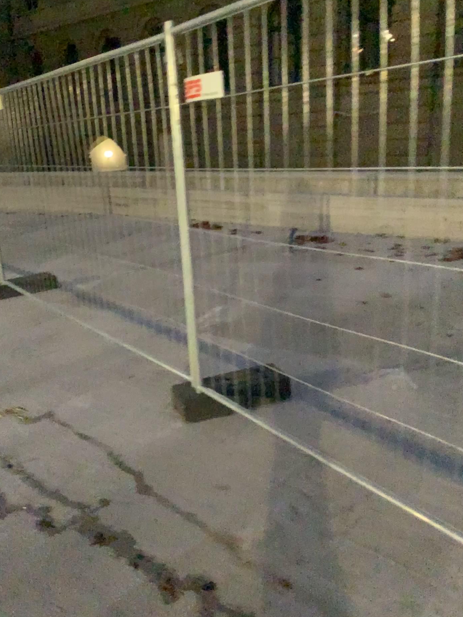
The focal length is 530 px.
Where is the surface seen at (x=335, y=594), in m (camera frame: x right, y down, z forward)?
(0.34, 0.95, 1.76)

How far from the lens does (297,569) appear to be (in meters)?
1.87

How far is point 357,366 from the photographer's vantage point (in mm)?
3453

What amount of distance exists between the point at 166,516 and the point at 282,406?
2.42 ft

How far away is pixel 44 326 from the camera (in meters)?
4.54

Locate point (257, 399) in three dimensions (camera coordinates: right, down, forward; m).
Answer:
(0.13, 0.46, 2.68)

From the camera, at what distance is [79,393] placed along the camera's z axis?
3292 millimetres

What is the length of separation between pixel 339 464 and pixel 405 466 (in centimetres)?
29

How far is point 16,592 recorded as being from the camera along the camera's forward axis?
6.05ft

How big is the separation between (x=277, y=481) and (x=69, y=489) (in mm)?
930

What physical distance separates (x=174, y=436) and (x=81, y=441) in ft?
1.58

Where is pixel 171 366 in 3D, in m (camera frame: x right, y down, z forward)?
(-0.40, 0.39, 3.55)

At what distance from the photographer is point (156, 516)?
7.14 feet

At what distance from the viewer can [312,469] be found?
2411 mm

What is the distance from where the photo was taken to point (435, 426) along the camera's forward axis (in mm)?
2700

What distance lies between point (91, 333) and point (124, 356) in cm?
62

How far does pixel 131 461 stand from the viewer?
101 inches

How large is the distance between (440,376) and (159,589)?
2161 millimetres
